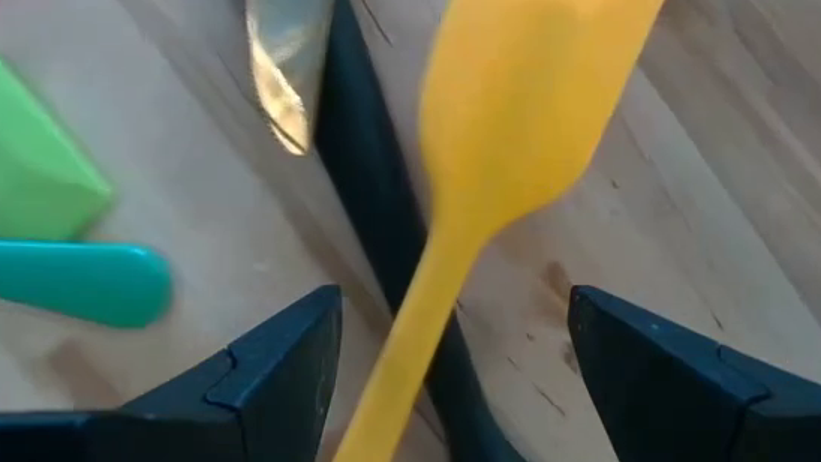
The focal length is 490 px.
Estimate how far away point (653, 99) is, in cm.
11.8
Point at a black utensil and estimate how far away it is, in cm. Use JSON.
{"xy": [364, 159], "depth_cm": 12.2}
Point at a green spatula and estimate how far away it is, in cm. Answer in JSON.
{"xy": [3, 159], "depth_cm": 12.6}
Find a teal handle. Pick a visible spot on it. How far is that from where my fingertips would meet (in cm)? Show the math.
Where the fingertips would meet: at (465, 301), depth ≈ 10.9 cm
Teal handle: at (50, 275), depth ≈ 12.8 cm
Ahead = object depth - fingertip depth = 12.8 - 10.9 = 1.9 cm
Right of the fingertips ≈ -10.9 cm
Down from the fingertips ≈ -0.3 cm
Straight-line distance = √(ahead² + right² + down²) = √(1.9² + (-10.9)² + (-0.3)²) = 11.1 cm
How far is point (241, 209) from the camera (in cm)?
12.8
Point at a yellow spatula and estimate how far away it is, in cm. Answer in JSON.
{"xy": [529, 84], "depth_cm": 10.0}
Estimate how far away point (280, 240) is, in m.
0.13
